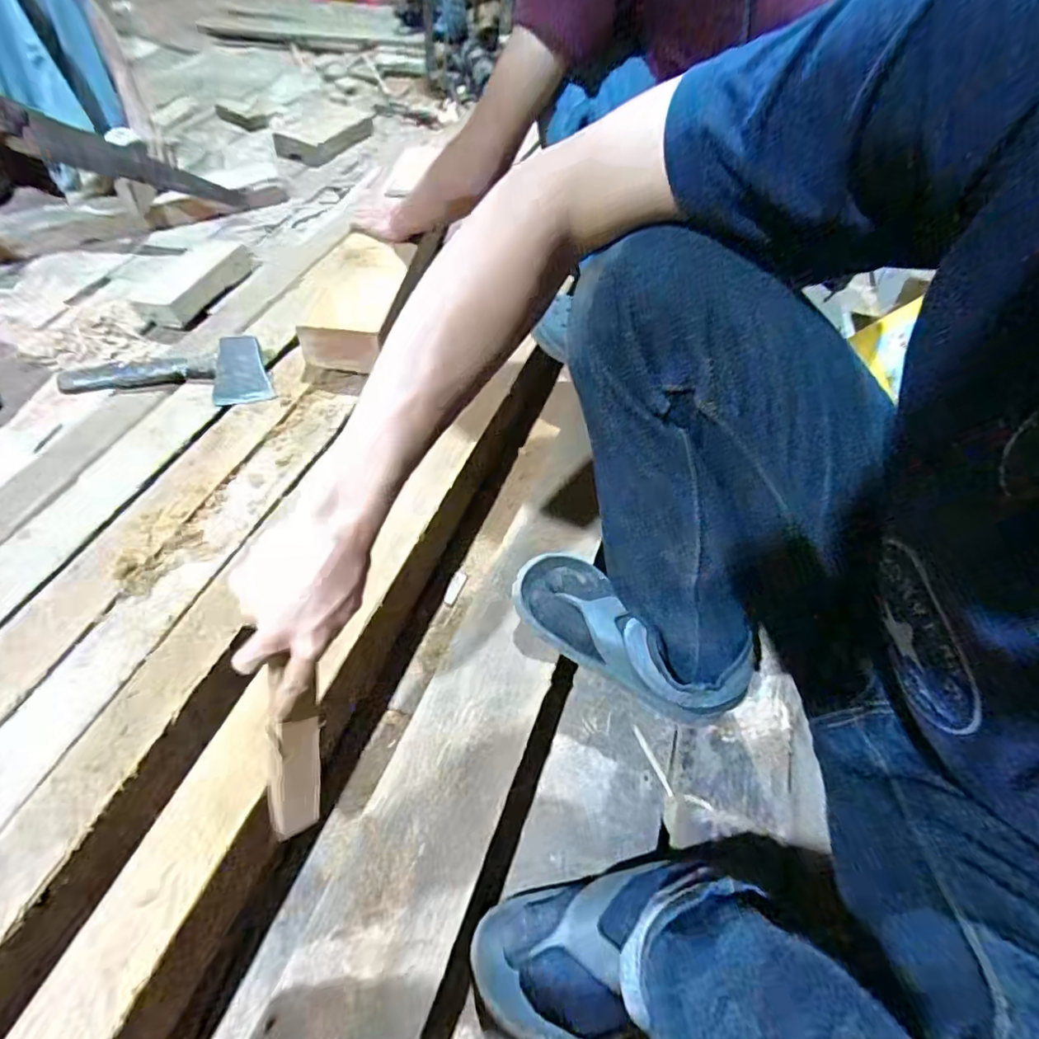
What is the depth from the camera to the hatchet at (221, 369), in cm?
73.9
